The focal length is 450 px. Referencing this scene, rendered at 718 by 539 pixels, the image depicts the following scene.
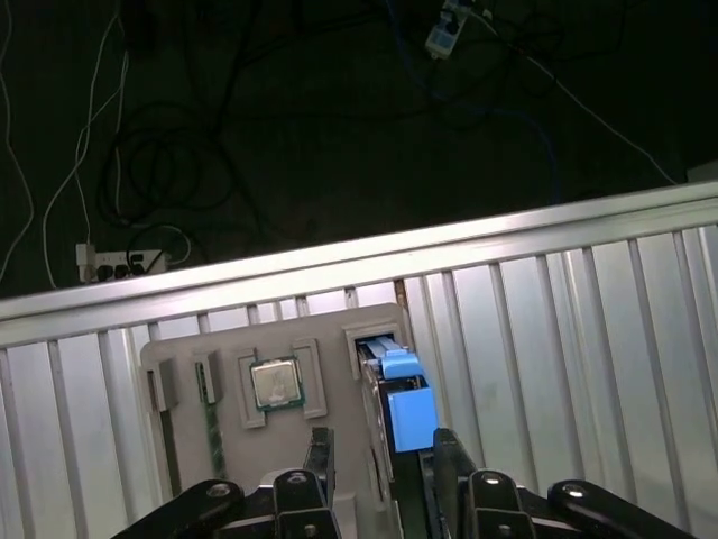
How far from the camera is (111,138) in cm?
117.7

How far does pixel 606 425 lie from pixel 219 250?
3.309 ft

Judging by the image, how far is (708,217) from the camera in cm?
37.0

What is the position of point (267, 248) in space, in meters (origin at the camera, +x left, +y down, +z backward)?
(0.241, -0.070, -1.173)

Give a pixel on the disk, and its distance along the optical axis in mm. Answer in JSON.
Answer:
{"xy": [406, 414], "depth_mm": 197}

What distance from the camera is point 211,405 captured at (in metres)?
0.329

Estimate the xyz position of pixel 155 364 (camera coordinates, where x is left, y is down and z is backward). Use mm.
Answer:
(147, 64, -320)

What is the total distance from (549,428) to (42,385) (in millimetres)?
406

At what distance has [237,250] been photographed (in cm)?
117.1

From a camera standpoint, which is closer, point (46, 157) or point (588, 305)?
point (588, 305)

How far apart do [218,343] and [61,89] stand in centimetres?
121.9

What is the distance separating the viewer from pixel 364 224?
118.4 centimetres

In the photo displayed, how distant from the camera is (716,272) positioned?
1.210 feet

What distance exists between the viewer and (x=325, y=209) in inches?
46.51

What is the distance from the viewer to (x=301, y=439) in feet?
1.126

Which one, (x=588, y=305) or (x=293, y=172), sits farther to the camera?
(x=293, y=172)

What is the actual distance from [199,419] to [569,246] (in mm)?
326

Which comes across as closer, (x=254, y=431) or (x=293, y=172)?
(x=254, y=431)
